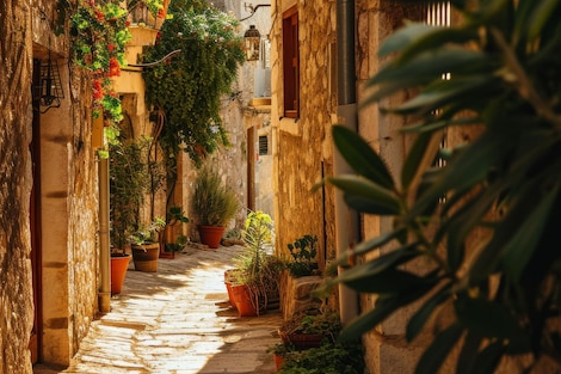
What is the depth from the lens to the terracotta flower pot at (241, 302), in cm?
936.7
